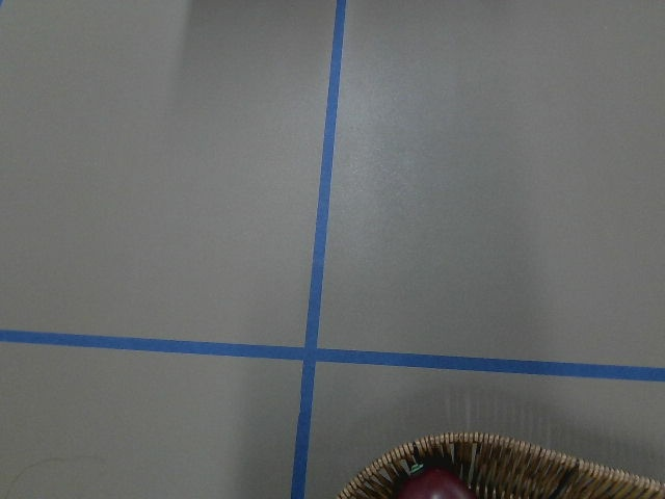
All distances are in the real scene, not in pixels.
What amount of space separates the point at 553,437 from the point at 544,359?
0.056m

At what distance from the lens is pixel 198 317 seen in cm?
40.6

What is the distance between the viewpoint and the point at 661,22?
0.456 metres

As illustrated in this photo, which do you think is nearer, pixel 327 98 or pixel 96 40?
pixel 327 98

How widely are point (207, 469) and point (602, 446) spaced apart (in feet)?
0.961

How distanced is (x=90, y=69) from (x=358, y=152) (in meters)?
0.303

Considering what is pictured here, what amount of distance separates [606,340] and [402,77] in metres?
0.292

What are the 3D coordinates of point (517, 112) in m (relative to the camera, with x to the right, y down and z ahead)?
(0.170, -0.124, 0.439)

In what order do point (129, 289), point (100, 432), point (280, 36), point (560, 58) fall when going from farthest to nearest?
point (280, 36)
point (560, 58)
point (129, 289)
point (100, 432)

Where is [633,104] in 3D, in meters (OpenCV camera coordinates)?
(0.271, -0.129, 0.431)

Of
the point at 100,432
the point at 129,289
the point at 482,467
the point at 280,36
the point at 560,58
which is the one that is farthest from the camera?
the point at 280,36

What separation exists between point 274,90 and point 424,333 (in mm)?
273

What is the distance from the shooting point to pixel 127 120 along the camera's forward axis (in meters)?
0.479

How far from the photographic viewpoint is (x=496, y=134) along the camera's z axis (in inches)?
17.11

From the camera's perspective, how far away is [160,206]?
444 millimetres

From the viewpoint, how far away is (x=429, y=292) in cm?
39.4

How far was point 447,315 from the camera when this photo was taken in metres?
0.387

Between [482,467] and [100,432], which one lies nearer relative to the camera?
[482,467]

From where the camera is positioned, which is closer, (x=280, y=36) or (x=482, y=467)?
(x=482, y=467)

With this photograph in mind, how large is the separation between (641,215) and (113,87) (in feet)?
1.677

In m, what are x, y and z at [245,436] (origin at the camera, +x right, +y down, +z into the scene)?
(-0.067, 0.146, 0.372)

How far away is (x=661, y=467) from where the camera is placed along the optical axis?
1.108 ft

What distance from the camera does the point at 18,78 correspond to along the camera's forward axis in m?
0.510
